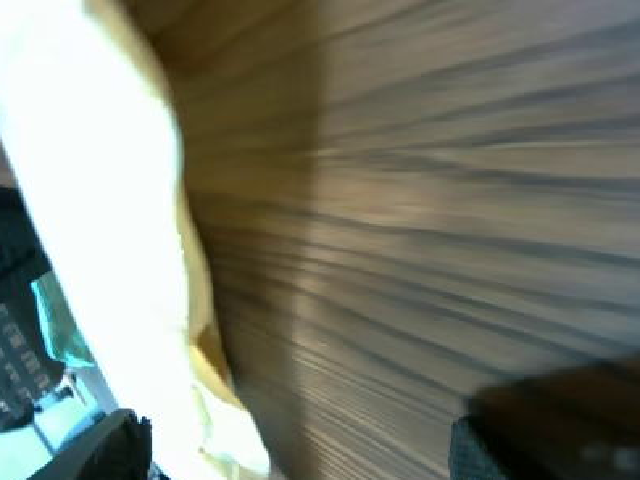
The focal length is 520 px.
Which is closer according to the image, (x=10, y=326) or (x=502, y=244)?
(x=502, y=244)

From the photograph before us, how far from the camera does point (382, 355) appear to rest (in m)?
0.10

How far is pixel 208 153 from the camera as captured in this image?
0.12 metres

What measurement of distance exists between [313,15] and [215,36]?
2.9 cm

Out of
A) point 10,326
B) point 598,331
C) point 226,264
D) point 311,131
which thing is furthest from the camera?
point 10,326

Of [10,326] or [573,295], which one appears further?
[10,326]

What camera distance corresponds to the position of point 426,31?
63 millimetres

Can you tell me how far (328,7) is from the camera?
0.07 m

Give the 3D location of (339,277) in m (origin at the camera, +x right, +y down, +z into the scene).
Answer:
(0.004, 0.007, 0.103)

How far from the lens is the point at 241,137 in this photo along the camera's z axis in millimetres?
106

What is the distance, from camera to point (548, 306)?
0.224ft

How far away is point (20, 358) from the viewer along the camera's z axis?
0.56 m

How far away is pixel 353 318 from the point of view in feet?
0.35

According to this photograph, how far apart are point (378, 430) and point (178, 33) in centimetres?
9.7

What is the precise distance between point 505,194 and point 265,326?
90mm

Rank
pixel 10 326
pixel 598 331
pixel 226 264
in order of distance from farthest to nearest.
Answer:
pixel 10 326 → pixel 226 264 → pixel 598 331

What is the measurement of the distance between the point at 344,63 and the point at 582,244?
40mm

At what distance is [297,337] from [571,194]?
0.08m

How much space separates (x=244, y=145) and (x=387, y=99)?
0.04m

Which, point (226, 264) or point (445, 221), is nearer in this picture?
point (445, 221)

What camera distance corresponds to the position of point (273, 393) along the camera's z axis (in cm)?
16.2

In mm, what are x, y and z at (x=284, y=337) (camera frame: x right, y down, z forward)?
(-9, 25, 136)

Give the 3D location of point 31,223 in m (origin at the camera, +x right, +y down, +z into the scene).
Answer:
(-0.106, -0.006, 0.190)
